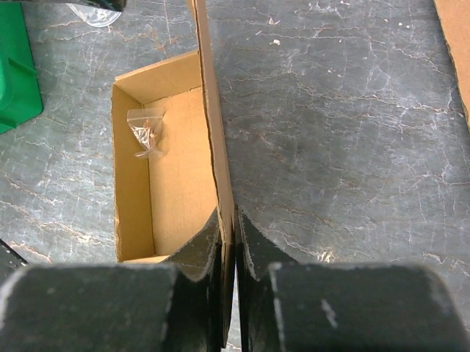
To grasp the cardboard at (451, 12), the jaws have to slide right.
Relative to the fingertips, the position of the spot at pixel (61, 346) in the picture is lower.
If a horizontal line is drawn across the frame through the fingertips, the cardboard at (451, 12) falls above it.
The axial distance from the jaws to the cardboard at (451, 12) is 189 mm.
